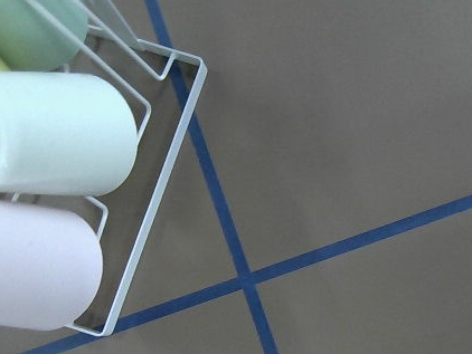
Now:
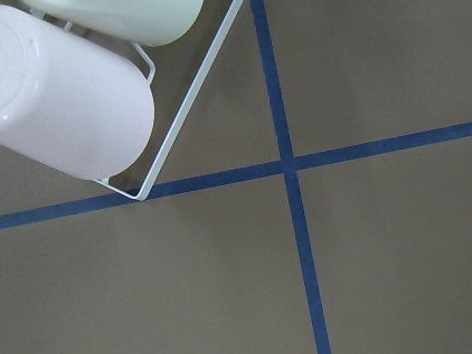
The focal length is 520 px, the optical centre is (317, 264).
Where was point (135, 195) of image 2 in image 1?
[101, 332]
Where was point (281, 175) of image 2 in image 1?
[240, 291]
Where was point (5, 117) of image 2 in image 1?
out of view
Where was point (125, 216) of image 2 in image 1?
[94, 352]
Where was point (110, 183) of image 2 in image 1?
[75, 324]
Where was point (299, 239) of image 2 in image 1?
[265, 351]
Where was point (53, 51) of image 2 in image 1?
out of view
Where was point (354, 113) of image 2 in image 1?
[301, 223]
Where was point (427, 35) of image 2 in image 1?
[359, 142]
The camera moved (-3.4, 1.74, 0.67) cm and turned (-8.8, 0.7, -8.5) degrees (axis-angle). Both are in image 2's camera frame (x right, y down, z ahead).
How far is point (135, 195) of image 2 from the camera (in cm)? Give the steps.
Match in image 1: (101, 332)
Lens distortion: small
With the camera's turn undone = (101, 332) rotated by (8.8, -0.7, 8.5) degrees = (93, 219)
Shift in x = 93 - 135 = -42 px
Pixels from centre = 93 - 317 = -224 px
Depth = (focal length · move right - pixels from centre · move ahead) / shift = (520 · (-3.4) - (-224) · 0.67) / (-42) = (-1768 - (-150.08)) / (-42) = -1617.92 / (-42) = 38.5 cm
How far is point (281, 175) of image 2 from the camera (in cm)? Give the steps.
Match in image 1: (240, 291)
Lens distortion: small
With the camera's turn undone = (240, 291) rotated by (8.8, -0.7, 8.5) degrees = (236, 199)
Shift in x = 236 - 281 = -45 px
Pixels from centre = 236 - 317 = -81 px
Depth = (focal length · move right - pixels from centre · move ahead) / shift = (520 · (-3.4) - (-81) · 0.67) / (-45) = (-1768 - (-54.27)) / (-45) = -1713.73 / (-45) = 38.1 cm
